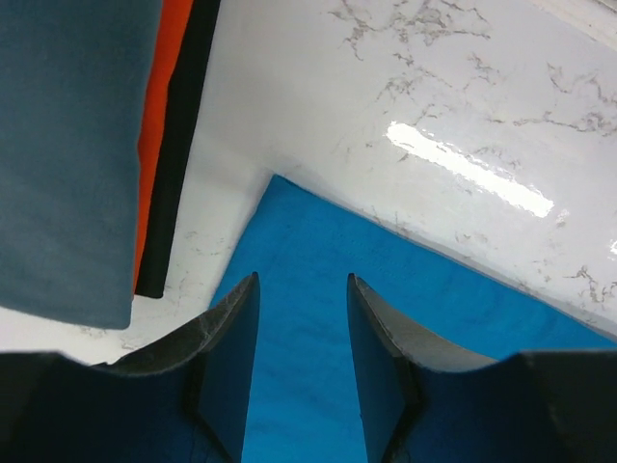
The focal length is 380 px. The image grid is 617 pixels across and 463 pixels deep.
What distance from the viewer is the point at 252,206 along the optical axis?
190mm

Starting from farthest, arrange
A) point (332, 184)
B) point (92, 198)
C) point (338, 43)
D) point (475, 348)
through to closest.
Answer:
point (475, 348) > point (332, 184) > point (338, 43) > point (92, 198)

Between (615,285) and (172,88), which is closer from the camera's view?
(172,88)

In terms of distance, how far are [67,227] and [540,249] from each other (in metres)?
0.217

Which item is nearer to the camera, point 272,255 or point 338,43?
point 338,43

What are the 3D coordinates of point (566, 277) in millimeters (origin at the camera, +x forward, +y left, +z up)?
(192, -134, -23)

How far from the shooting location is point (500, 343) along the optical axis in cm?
20.6

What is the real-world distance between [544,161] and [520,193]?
17mm

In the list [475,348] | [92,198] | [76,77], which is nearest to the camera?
[76,77]

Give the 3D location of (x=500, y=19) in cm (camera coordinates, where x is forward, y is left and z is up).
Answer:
(15.5, -8.1, 8.9)

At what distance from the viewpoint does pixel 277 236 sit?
19.3 cm

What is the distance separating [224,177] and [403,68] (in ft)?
0.317

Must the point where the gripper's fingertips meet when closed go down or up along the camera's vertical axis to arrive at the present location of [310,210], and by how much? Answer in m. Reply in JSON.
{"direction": "up", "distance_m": 0.032}

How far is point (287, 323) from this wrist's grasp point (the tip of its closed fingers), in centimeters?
7.0

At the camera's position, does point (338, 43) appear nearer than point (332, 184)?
Yes

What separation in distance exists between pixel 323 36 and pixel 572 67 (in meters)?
0.107

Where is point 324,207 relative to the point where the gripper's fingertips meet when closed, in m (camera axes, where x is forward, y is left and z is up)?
(0.038, -0.011, 0.033)

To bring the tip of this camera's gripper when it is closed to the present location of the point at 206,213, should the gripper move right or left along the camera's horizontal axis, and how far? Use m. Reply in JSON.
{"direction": "left", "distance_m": 0.049}

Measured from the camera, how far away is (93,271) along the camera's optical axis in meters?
0.160

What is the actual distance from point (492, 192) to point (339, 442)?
0.581 feet

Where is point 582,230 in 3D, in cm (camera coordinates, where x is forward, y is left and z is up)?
(18.3, -13.6, 0.1)

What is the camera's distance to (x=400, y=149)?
17.6 centimetres

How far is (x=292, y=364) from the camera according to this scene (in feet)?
0.722

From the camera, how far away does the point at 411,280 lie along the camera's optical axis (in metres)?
0.196

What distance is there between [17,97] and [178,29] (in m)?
0.058

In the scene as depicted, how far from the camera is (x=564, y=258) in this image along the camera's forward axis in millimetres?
189

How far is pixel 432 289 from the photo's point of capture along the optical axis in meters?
0.197
